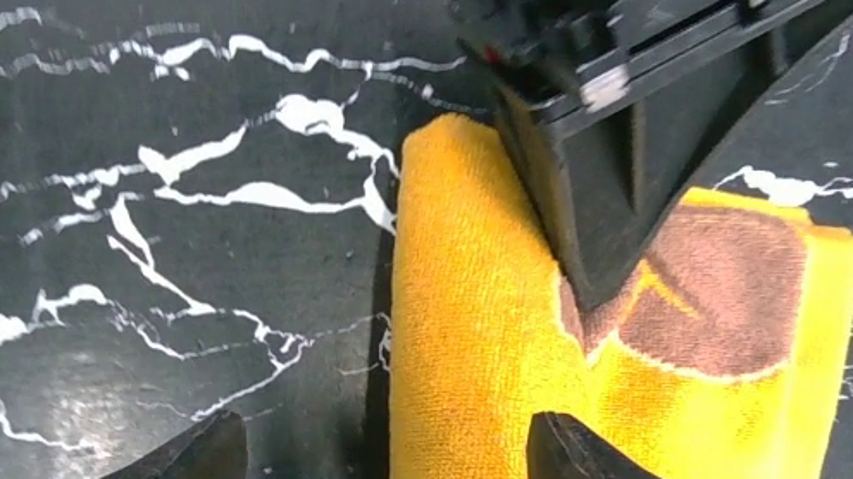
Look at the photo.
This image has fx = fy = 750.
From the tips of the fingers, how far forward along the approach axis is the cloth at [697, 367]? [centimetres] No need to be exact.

It's 5 cm.

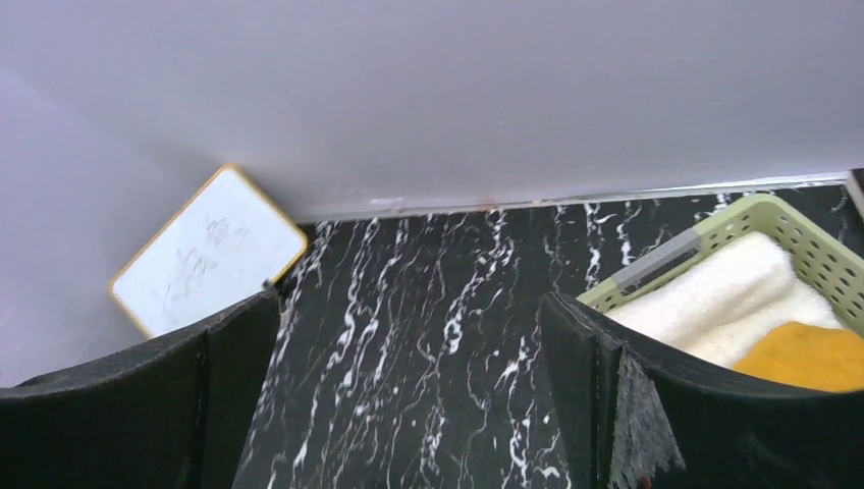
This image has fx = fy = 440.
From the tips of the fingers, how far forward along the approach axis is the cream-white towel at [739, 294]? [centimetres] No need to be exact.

It's 12 cm.

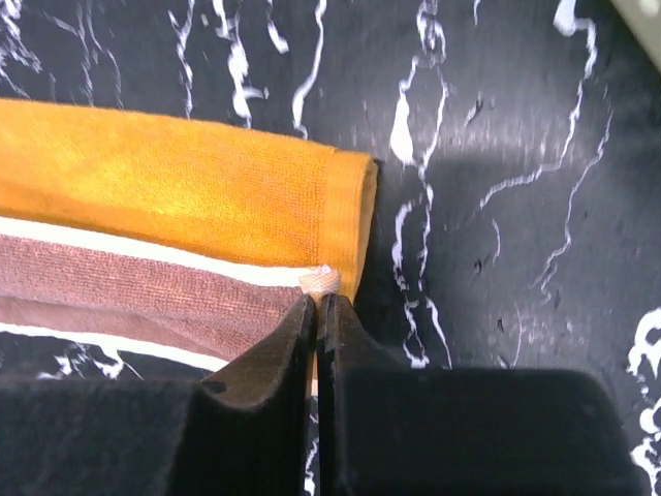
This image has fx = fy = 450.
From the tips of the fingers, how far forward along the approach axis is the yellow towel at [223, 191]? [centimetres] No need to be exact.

It's 5 cm.

